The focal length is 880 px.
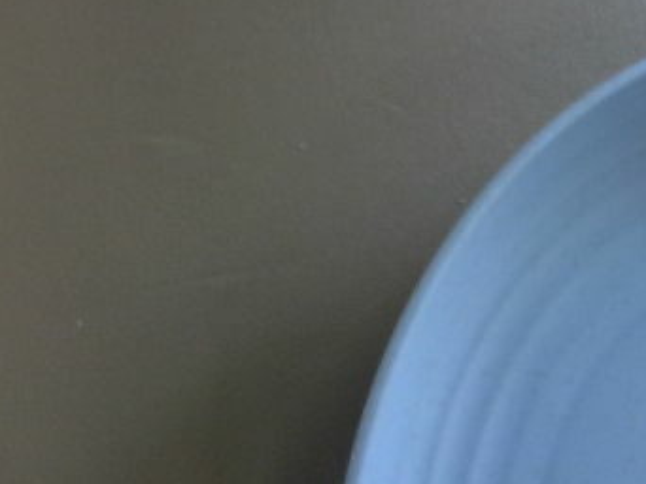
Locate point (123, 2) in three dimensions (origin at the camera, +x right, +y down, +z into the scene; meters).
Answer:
(-0.039, -0.047, 0.172)

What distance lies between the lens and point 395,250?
0.579ft

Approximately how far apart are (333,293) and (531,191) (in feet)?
0.14

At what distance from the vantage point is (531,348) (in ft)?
0.55

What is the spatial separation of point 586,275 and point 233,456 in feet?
0.25

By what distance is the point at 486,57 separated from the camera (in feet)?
0.61

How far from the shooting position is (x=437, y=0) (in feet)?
0.60

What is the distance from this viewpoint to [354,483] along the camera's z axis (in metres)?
0.15

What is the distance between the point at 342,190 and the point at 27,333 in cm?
6.4

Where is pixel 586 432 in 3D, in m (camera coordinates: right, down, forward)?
(0.052, 0.038, 0.173)

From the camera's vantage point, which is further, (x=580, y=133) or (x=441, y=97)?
(x=441, y=97)

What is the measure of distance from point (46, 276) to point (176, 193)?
2.8 centimetres

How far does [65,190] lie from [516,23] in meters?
0.10

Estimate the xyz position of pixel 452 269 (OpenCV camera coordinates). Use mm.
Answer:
(23, 5, 155)

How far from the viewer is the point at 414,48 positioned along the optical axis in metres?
0.18

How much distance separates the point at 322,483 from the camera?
16.9cm

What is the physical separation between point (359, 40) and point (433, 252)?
0.05 m

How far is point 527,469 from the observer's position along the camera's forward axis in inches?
6.63

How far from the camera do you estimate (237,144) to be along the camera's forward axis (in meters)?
0.17
